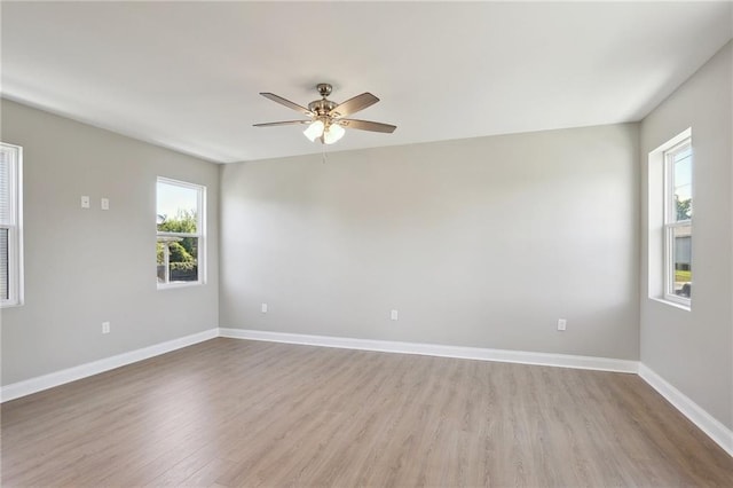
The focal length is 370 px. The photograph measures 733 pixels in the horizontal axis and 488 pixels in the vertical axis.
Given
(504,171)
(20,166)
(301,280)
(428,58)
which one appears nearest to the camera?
(428,58)

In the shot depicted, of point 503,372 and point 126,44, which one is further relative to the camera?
point 503,372

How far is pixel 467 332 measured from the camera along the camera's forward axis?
14.1 ft

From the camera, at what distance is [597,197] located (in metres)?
3.89

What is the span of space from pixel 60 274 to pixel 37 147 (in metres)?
1.17

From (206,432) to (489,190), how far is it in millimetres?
3601

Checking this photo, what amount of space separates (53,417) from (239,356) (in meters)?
1.81

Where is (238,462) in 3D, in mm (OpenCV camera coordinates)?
(-770, 1316, 2219)

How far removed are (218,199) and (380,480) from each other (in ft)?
15.0

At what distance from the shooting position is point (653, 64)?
8.38ft

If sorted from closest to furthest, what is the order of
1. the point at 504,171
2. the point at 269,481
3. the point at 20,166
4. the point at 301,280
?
the point at 269,481
the point at 20,166
the point at 504,171
the point at 301,280

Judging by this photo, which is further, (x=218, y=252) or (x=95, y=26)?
(x=218, y=252)

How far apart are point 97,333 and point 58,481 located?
212cm

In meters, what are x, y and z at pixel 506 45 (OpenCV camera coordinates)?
(0.88, -1.24, 2.29)

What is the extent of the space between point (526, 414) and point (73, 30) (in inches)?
157

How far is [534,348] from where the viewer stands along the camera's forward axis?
13.4 feet

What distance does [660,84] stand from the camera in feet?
9.37

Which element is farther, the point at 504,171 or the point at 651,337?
the point at 504,171

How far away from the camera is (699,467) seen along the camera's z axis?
217cm

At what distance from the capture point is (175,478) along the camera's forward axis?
2.06m

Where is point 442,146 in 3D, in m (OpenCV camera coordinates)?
(0.92, -1.18, 4.42)

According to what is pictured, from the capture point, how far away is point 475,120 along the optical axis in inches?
146

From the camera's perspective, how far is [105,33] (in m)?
2.18
